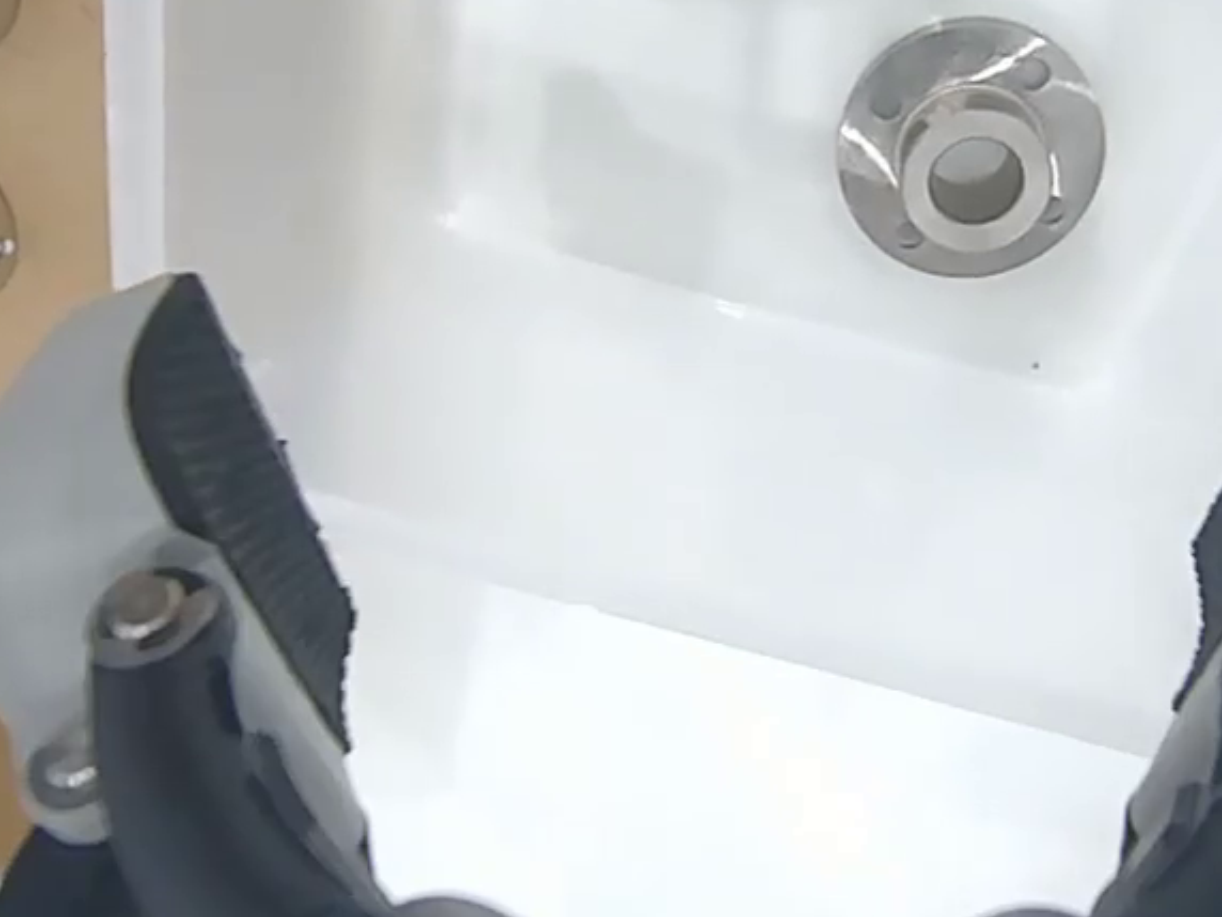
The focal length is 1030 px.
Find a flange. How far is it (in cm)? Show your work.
Position in the image: (900, 127)
Edge pixels: (836, 148), (1105, 148)
Size in the image = 1105 - 836 = 269 px
Real size: about 5.6 cm
Distance = focal length * real size / size in the image = 1030 * 5.6 / 269 = 21.4 cm
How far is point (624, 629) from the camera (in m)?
0.300
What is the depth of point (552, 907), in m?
0.368
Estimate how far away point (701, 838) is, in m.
0.345
